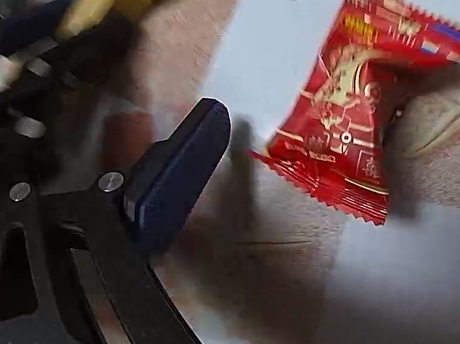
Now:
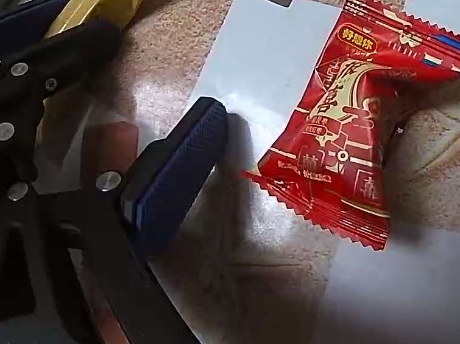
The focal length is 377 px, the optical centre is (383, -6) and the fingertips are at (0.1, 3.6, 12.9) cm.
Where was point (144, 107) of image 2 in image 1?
[158, 97]
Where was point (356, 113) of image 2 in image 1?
[358, 98]
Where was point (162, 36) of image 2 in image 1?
[174, 28]
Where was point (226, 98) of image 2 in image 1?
[236, 86]
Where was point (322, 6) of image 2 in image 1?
out of view
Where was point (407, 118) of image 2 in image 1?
[407, 101]
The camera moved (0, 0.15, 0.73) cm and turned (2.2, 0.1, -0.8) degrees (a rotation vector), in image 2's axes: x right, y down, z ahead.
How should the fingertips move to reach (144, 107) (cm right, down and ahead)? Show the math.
Match in image 1: (158, 97)
Lens distortion: too large to triangulate
Depth ≈ 11.0 cm
Right of the camera ≈ -8.5 cm
Down from the camera ≈ 4.0 cm
From the fingertips = (right, down, depth) - fingertips = (-8.5, 4.0, 11.0) - (0.1, 3.6, 12.9) = (-8.6, 0.4, -1.9) cm
Would the fingertips close on that exact spot? no
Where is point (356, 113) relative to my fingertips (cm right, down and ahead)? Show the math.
Match in image 1: (358, 98)
Lens distortion: small
Corrected for the turn = (358, 98) rotated by (-2.2, -0.1, 0.8) degrees = (355, 113)
Parallax in x = 355 - 356 = -1 px, too small to triangulate
Depth ≈ 8.8 cm
Right of the camera = (x - centre x) × depth / focal length = (356 - 383) × 8.8 / 377 = -0.6 cm
Down from the camera = (y - centre y) × depth / focal length = (113 - (-6)) × 8.8 / 377 = 2.8 cm
From the fingertips = (right, down, depth) - fingertips = (-0.6, 2.8, 8.8) - (0.1, 3.6, 12.9) = (-0.7, -0.8, -4.1) cm
Would the fingertips close on that exact spot? maybe
